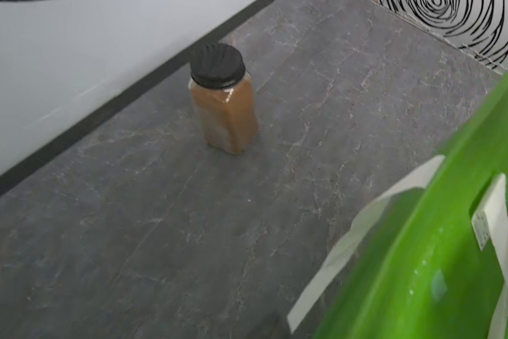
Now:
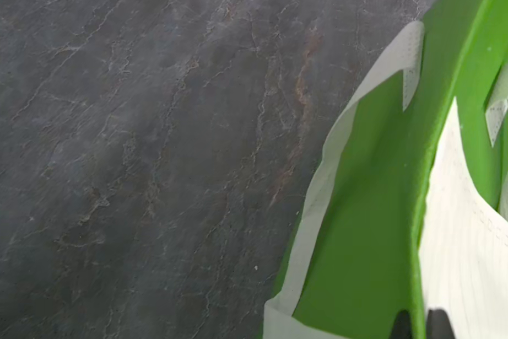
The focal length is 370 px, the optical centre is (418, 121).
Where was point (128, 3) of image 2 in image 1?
[205, 168]
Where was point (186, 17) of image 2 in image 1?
[256, 181]
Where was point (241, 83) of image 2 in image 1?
[305, 250]
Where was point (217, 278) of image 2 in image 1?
out of view
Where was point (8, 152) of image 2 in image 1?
out of view
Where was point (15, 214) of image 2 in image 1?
out of view
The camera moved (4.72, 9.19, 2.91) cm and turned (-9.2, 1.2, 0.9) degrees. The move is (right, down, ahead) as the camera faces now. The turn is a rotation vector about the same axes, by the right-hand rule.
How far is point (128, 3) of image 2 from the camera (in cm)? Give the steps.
Match in image 1: (205, 168)
Lens distortion: small, but non-square pixels can throw off triangulation
Depth ≈ 34.5 cm
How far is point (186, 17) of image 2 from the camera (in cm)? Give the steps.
Match in image 1: (256, 181)
Lens distortion: small, but non-square pixels can throw off triangulation
Depth ≈ 35.5 cm
